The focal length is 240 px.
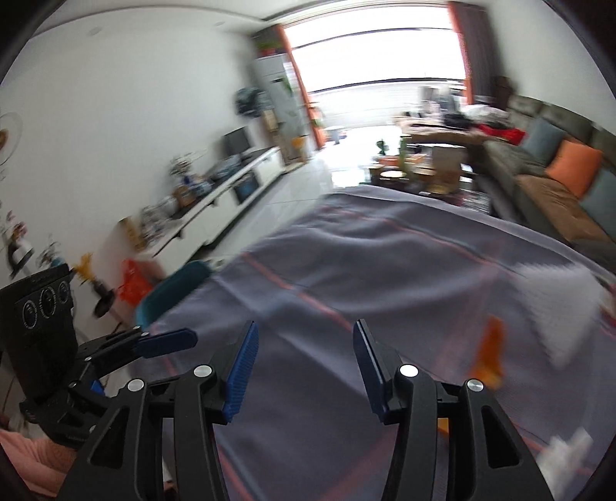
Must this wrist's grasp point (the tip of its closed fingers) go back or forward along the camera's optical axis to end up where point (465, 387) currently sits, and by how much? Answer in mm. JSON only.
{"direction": "back", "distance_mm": 70}

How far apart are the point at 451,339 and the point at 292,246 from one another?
8.78 inches

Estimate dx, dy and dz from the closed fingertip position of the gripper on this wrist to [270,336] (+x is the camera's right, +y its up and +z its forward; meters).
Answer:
(-0.034, -0.031, 0.090)

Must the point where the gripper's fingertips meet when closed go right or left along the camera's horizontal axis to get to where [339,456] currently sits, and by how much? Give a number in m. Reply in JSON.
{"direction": "right", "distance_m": 0.024}

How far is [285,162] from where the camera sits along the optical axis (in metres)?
3.033

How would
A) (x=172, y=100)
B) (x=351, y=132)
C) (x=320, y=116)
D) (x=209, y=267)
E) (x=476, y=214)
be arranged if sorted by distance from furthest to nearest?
(x=351, y=132)
(x=320, y=116)
(x=172, y=100)
(x=209, y=267)
(x=476, y=214)

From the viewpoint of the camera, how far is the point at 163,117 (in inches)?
61.82

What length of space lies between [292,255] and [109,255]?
1.750 m

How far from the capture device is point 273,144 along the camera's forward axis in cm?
296.4

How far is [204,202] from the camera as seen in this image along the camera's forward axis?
177.1cm

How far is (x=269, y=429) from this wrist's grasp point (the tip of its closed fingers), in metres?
0.100

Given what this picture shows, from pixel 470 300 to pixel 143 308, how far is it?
54.3 cm

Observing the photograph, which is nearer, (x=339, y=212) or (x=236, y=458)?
(x=236, y=458)

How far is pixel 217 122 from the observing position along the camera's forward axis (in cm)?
218.9

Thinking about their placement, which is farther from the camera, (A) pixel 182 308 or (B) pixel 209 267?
(B) pixel 209 267

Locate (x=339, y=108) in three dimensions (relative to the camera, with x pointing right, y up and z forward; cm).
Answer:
(68.1, 308.0, 385.6)

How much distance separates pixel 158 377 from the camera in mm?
210

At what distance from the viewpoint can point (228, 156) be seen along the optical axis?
239.8 cm

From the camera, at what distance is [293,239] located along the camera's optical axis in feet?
1.061

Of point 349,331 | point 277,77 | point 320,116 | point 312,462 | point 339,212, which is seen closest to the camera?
point 312,462

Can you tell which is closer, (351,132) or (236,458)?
(236,458)

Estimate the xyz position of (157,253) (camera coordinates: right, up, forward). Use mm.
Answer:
(-1016, 88, 1411)

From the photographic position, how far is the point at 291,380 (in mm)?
182

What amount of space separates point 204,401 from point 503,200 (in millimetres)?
2062

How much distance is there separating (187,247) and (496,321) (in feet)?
6.055

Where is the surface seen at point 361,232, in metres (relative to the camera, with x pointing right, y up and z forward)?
(0.074, 0.043, 0.299)

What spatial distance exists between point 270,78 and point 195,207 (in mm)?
2272
